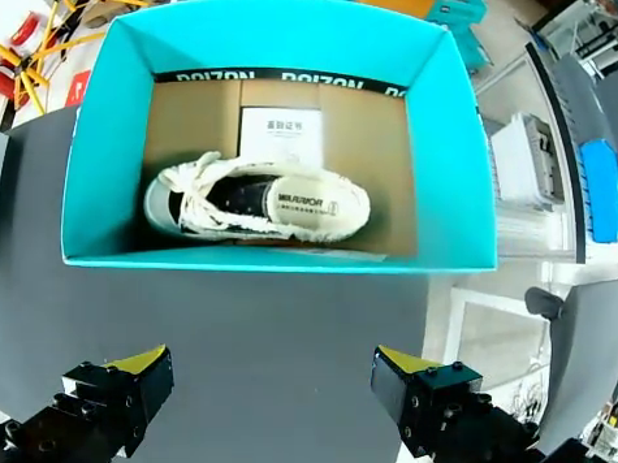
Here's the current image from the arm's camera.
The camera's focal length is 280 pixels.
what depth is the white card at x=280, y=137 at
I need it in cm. 36 centimetres
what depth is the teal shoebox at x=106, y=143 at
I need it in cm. 23 centimetres
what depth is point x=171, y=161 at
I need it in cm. 33 centimetres
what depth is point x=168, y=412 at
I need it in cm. 30 centimetres
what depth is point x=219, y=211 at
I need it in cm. 25 centimetres
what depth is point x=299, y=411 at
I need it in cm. 33 centimetres
